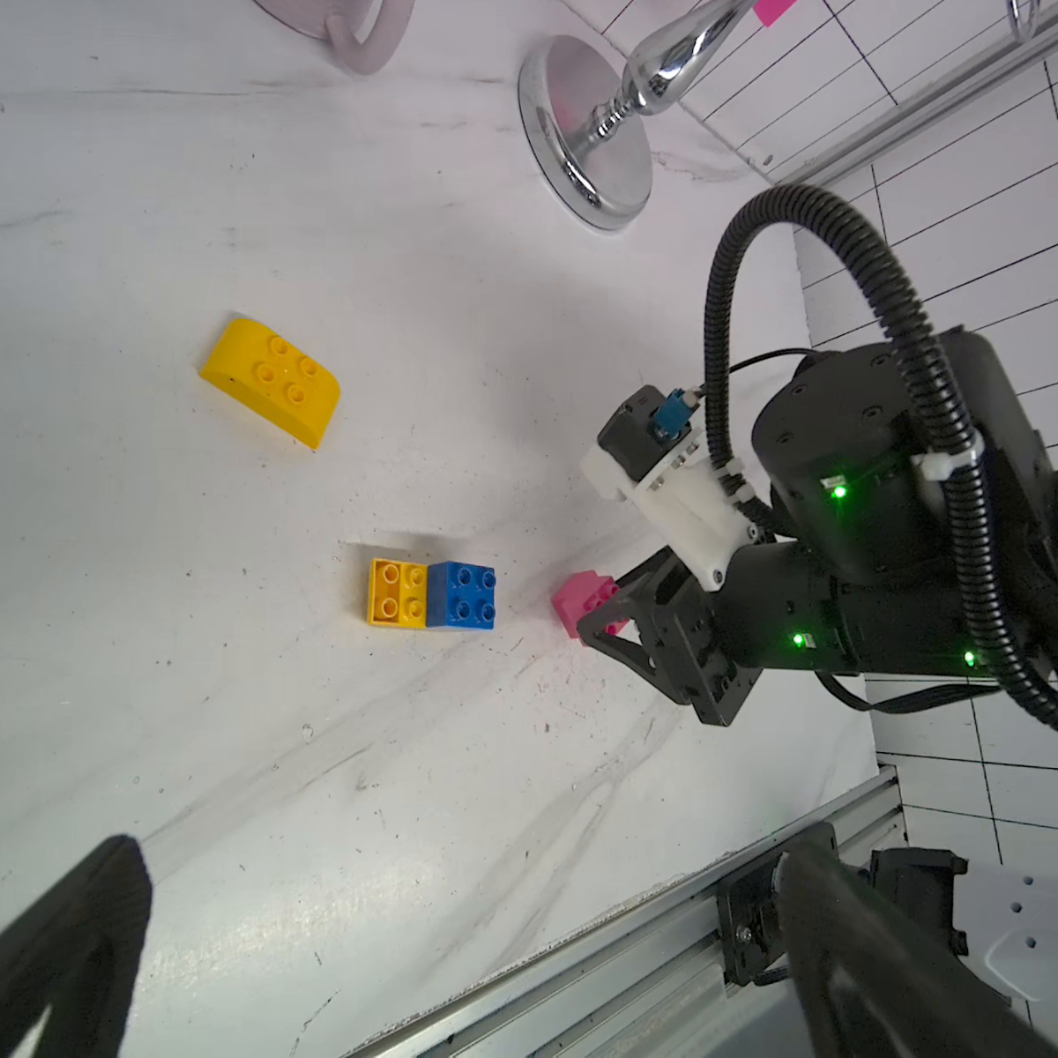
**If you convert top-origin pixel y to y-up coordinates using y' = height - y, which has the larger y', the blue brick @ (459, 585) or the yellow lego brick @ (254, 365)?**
The yellow lego brick.

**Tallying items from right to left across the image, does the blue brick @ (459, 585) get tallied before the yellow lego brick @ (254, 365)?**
Yes.

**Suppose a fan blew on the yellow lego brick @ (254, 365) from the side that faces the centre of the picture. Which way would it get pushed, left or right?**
Left.

